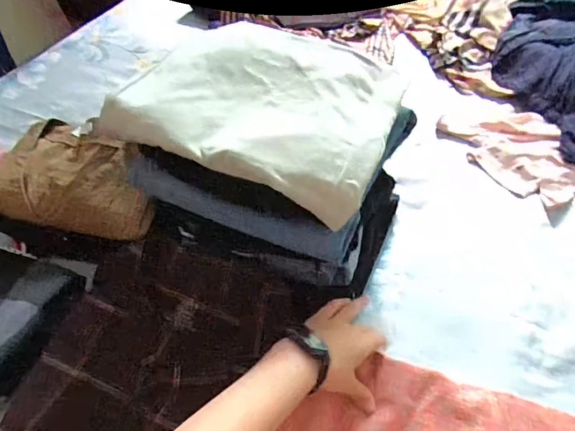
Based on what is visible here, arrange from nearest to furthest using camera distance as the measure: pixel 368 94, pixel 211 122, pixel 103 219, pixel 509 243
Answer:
pixel 211 122, pixel 368 94, pixel 103 219, pixel 509 243

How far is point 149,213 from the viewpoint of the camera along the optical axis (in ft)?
1.701

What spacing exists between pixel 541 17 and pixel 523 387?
0.822 meters

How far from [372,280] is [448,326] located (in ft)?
0.355

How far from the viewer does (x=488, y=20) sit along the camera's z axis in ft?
3.005

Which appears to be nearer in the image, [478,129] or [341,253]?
[341,253]

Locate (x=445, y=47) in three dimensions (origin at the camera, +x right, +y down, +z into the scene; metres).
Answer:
(0.334, -0.355, 0.877)

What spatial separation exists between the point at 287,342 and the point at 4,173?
44.8cm

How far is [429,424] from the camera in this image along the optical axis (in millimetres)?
425

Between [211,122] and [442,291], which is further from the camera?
[442,291]

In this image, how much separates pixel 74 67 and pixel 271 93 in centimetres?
63.9

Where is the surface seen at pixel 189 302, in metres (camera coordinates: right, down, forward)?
(-0.117, 0.104, 0.494)

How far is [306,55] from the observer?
1.539ft

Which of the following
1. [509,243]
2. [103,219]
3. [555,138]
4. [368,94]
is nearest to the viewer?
[368,94]

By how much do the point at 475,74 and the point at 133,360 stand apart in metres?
0.818

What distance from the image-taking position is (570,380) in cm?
46.6

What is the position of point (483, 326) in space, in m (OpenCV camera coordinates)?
(0.247, 0.140, 0.522)

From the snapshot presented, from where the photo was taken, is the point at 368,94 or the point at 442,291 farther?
the point at 442,291

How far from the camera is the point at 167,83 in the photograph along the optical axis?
0.423 metres

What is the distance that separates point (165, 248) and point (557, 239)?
0.547 m

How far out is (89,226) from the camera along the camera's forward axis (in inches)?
20.30

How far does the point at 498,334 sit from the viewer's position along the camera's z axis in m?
0.513

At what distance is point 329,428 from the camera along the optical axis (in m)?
0.418
